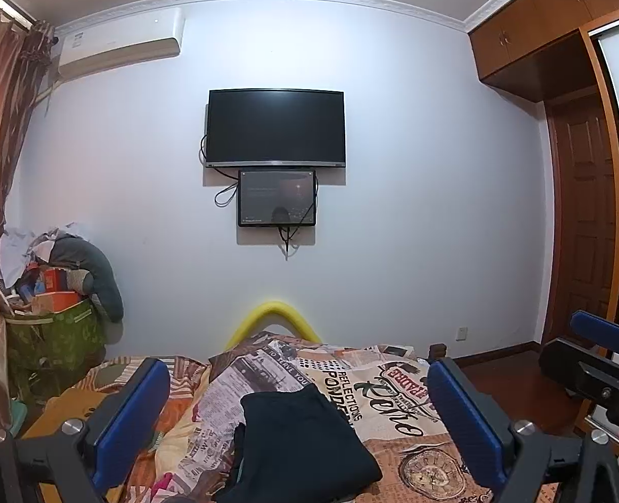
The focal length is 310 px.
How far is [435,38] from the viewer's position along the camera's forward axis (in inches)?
67.29

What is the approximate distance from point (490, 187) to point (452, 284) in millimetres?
725

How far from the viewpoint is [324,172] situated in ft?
5.50

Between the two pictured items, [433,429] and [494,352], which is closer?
[433,429]

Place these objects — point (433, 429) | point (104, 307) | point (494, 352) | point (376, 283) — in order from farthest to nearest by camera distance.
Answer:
1. point (494, 352)
2. point (376, 283)
3. point (104, 307)
4. point (433, 429)

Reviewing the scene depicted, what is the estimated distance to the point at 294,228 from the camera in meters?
1.68

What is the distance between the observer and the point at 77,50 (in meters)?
1.23

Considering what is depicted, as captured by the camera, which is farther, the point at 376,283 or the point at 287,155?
the point at 376,283

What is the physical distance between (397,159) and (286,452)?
165.2 centimetres

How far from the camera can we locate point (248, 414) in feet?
1.79

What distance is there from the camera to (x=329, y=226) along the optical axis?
5.598 ft

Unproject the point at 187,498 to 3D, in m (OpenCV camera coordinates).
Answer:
(-0.207, 0.421, 0.378)

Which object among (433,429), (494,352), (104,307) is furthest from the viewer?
(494,352)

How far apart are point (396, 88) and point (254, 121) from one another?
0.90 metres

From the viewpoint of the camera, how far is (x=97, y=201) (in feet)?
4.88

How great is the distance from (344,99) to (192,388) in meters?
1.64

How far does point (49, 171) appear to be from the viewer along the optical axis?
1.41m

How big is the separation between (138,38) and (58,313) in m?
1.56

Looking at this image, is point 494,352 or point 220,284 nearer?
point 220,284

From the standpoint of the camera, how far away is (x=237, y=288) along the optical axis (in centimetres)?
165.7

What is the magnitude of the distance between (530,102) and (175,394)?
9.872 ft

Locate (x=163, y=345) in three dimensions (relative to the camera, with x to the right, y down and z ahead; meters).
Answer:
(-0.847, 0.537, 1.608)

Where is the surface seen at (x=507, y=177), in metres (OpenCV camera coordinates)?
(1.416, -0.549, 1.867)
